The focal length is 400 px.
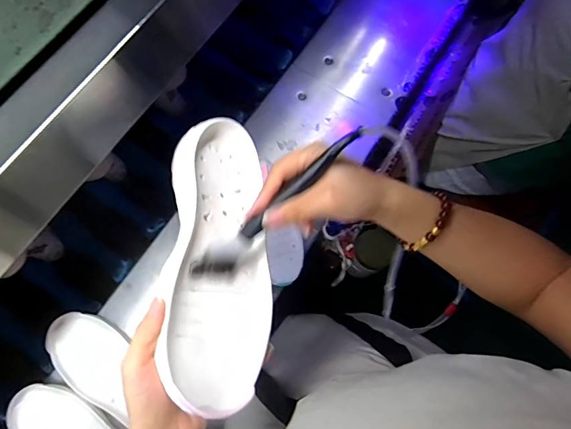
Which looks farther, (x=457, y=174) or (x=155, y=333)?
(x=457, y=174)

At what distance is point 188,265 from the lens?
12.75 inches

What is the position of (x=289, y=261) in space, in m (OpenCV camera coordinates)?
(0.005, 0.077, 0.654)

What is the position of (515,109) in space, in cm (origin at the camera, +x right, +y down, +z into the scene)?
(41.6, -19.0, 76.5)

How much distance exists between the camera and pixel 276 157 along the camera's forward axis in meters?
0.74

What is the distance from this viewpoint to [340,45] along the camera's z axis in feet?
2.75

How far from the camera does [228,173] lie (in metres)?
0.40

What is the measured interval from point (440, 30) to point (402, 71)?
0.12 metres

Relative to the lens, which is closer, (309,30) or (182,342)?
(182,342)

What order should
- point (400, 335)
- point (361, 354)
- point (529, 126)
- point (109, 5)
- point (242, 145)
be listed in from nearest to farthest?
point (109, 5), point (242, 145), point (361, 354), point (400, 335), point (529, 126)

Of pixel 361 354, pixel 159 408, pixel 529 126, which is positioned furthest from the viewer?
pixel 529 126

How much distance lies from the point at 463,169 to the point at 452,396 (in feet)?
2.41

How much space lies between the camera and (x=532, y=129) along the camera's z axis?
76.0cm

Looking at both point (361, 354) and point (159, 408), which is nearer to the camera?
point (159, 408)

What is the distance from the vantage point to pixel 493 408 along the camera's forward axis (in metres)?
0.24

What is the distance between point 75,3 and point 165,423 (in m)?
0.35

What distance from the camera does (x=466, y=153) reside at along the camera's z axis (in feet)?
2.87

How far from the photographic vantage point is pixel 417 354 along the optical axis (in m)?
0.48

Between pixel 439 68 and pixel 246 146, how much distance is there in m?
0.82

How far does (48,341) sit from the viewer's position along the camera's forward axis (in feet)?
1.84

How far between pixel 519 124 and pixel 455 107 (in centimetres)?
13.3

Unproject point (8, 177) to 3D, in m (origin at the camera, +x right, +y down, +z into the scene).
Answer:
(-0.429, -0.057, 0.579)

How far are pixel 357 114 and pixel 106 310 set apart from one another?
58.4 cm
